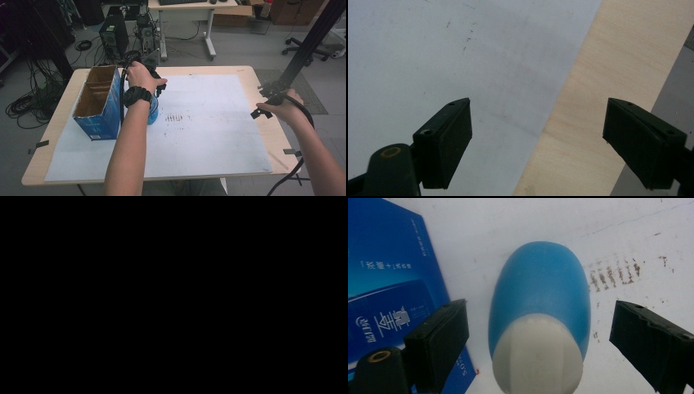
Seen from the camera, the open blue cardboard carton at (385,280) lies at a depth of 6.2 inches.
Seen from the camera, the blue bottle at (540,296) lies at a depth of 3.0 inches.
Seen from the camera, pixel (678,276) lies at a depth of 8.9 inches.
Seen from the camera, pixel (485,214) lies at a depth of 9.3 inches.
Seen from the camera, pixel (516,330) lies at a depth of 2.6 inches.
